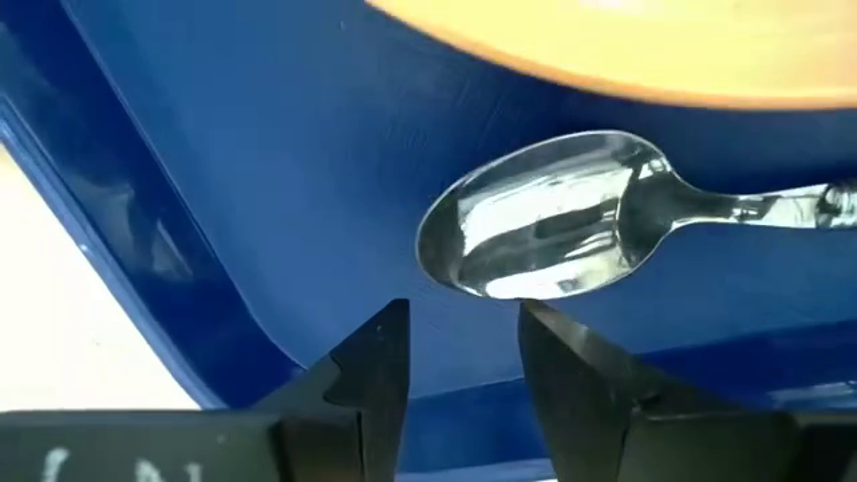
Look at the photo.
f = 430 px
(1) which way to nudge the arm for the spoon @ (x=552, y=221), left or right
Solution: right
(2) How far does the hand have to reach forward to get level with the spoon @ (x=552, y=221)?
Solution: approximately 1.6cm
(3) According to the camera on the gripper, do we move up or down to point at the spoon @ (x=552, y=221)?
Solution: up
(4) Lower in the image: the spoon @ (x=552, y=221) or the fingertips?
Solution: the fingertips
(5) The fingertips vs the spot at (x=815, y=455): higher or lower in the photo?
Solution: higher
